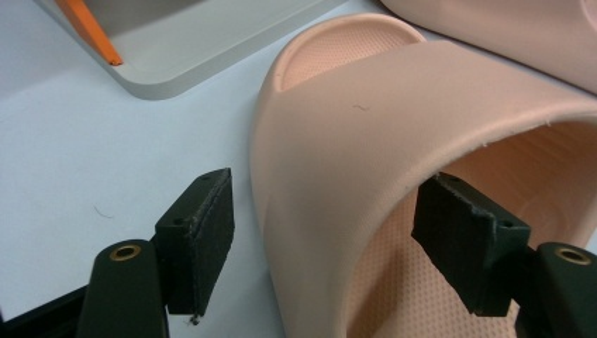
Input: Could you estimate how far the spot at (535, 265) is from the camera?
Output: 61 millimetres.
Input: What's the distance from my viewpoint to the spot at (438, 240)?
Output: 83 millimetres.
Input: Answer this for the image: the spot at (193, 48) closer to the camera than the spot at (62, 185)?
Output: No.
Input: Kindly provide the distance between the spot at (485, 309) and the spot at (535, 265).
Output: 15 millimetres.
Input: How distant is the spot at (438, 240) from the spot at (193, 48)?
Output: 180 millimetres.
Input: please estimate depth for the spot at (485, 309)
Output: 68 millimetres.
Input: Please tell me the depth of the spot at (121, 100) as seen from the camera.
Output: 176 millimetres.
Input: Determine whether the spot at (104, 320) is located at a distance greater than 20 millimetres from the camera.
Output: Yes.
